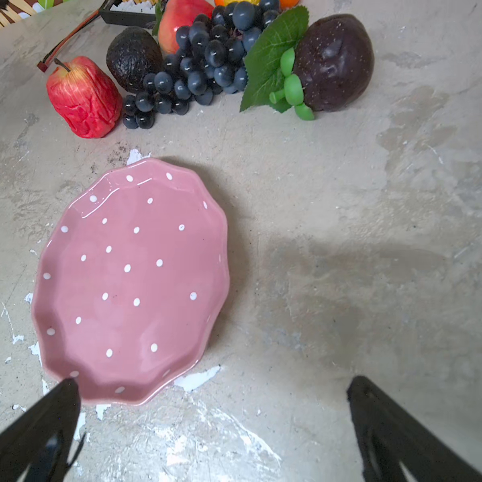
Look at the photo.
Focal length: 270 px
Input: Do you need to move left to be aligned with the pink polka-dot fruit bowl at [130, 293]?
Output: Yes.
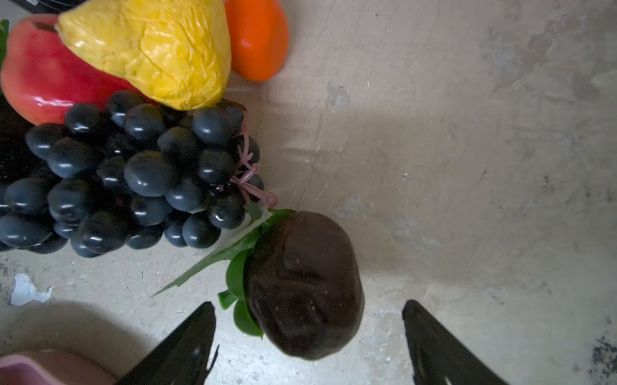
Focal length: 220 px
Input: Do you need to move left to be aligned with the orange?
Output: Yes.
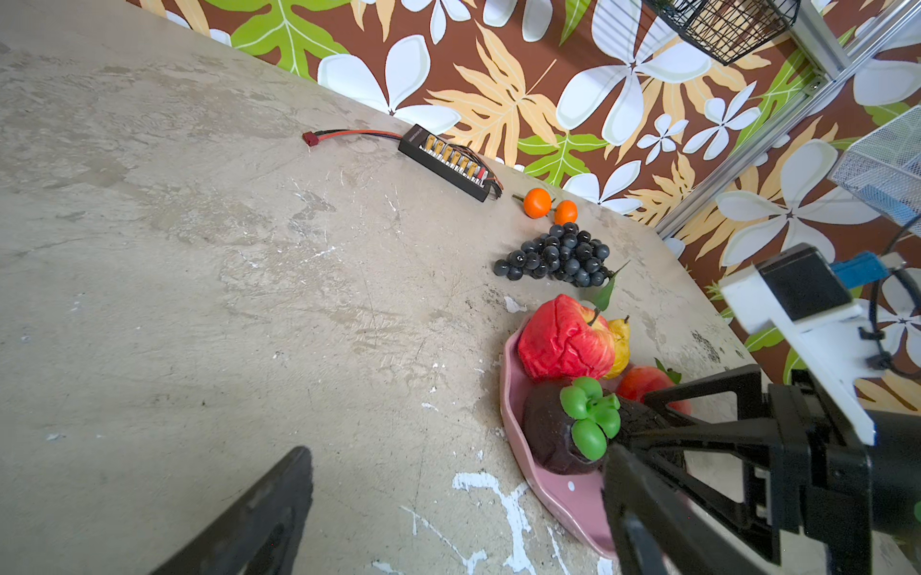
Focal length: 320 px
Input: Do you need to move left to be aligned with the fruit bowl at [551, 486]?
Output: No.
